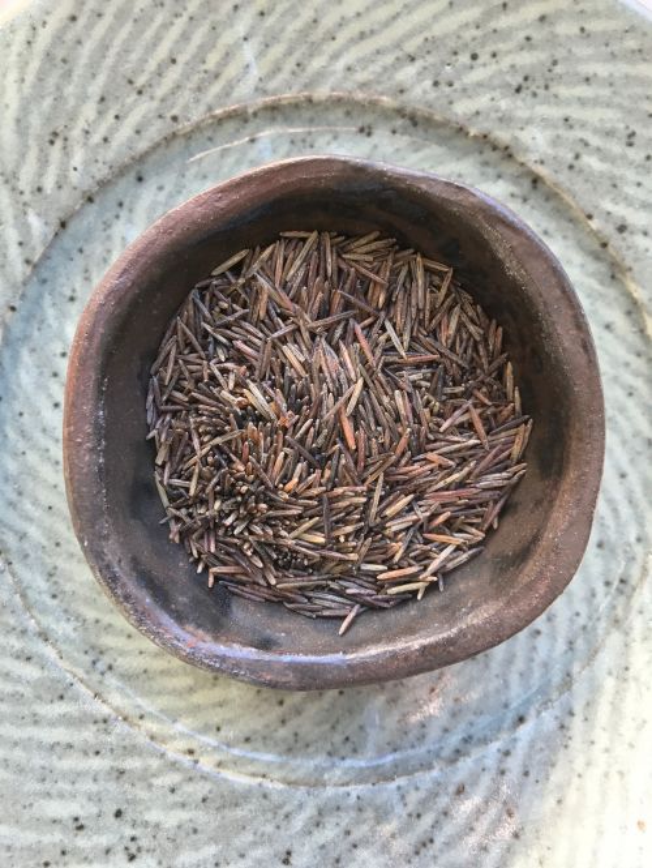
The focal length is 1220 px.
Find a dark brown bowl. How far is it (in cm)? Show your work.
Position in the image: (127, 454)
Endpoints: (68, 490), (596, 364)
Size in the image = √((596 - 68)² + (490 - 364)²) = 543 px
Actual size ≈ 13.4 cm
Distance = focal length × actual size / size in the image = 1220 × 13.4 / 543 = 30.1 cm
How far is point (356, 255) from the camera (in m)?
0.323
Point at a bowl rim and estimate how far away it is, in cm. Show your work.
Position in the image: (380, 653)
Endpoints: (67, 406), (599, 477)
Size in the image = √((599 - 67)² + (477 - 406)²) = 537 px
Actual size ≈ 13.0 cm
Distance = focal length × actual size / size in the image = 1220 × 13.0 / 537 = 29.5 cm
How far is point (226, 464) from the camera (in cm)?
31.8
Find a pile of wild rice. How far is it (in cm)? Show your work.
Position in the image: (331, 424)
Endpoints: (312, 232), (351, 620)
Size in the image = √((351 - 312)² + (620 - 232)²) = 390 px
Actual size ≈ 10.2 cm
Distance = focal length × actual size / size in the image = 1220 × 10.2 / 390 = 31.9 cm
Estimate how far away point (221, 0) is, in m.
0.328
